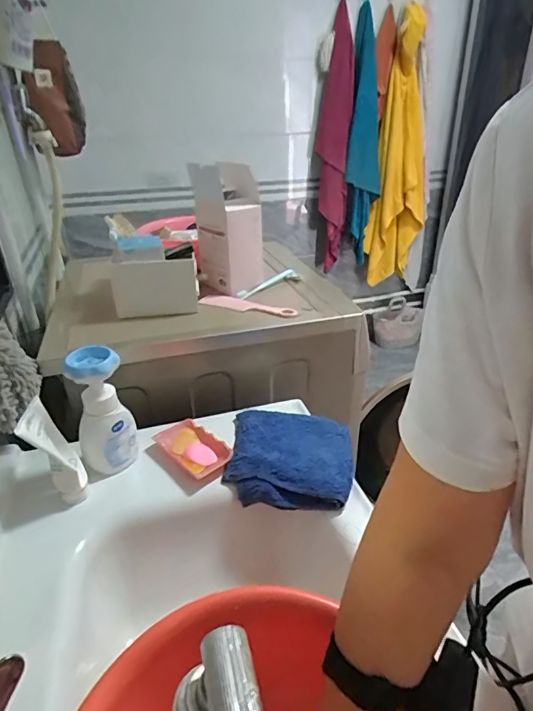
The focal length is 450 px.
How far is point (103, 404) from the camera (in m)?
0.608
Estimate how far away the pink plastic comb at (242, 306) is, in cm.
91.3
